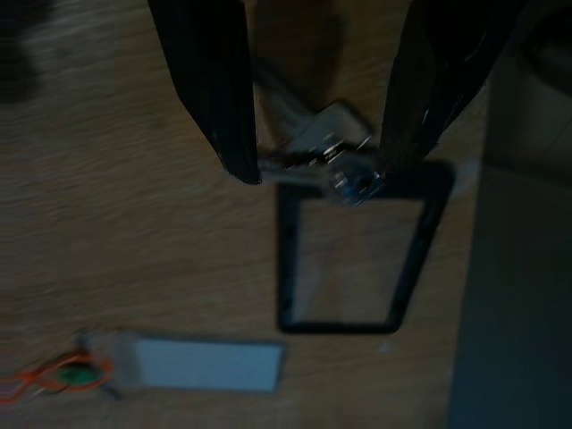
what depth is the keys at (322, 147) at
Approximately 129 millimeters.

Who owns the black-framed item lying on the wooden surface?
I can't tell from the photo who owns it.

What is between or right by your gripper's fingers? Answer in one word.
Keys

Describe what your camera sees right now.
In a dim, blurry view, dark gripper fingers are near some metal keys and a black-framed holder on a wooden surface, with a pale strip attached to an orange cord at the lower left.

